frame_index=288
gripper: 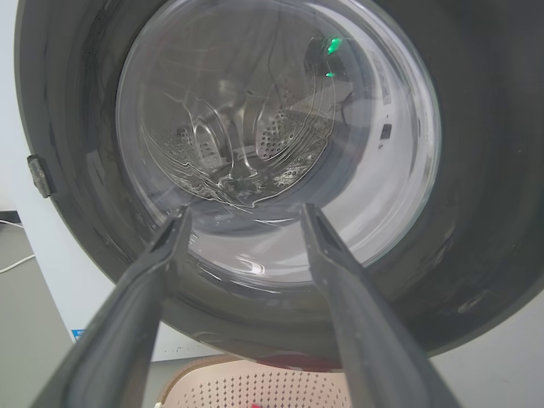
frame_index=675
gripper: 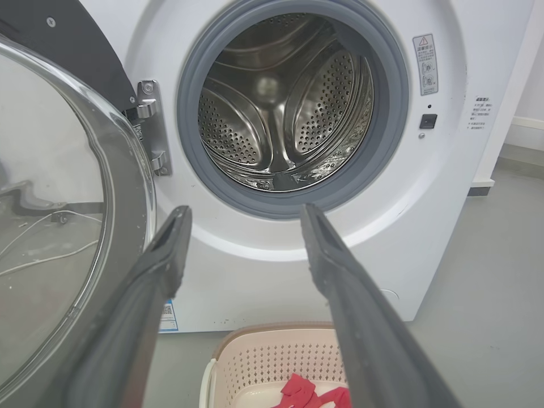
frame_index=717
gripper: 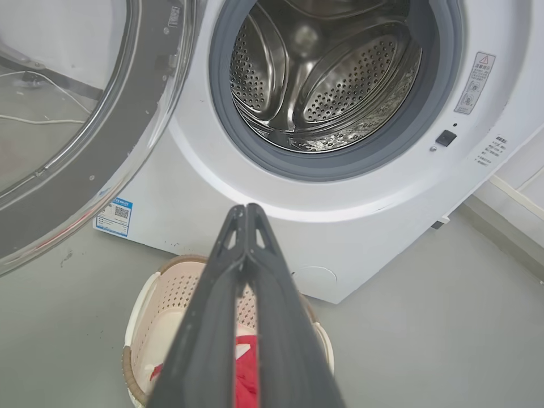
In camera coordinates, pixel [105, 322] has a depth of 49 cm.
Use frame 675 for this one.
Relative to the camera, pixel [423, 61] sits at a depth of 39 cm.
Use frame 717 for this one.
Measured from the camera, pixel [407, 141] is 45 cm away.
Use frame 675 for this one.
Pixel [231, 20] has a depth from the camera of 35 cm.
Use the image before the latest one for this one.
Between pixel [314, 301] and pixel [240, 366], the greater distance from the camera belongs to pixel [314, 301].
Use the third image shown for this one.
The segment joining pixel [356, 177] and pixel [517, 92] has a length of 24 cm.
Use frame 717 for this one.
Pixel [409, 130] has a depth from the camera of 44 cm.
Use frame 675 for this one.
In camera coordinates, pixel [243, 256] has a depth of 51 cm.
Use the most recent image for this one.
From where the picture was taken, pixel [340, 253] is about 59 cm away.
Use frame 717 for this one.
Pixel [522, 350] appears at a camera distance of 96 cm.
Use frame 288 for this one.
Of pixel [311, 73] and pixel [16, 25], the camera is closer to pixel [16, 25].
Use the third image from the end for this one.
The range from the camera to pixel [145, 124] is 34 cm.
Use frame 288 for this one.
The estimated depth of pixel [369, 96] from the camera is 37 cm.
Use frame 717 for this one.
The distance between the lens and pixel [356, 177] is 50 cm.
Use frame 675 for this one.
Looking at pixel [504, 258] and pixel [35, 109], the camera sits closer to pixel [35, 109].
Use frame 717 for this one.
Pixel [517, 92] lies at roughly 38 cm from the camera.
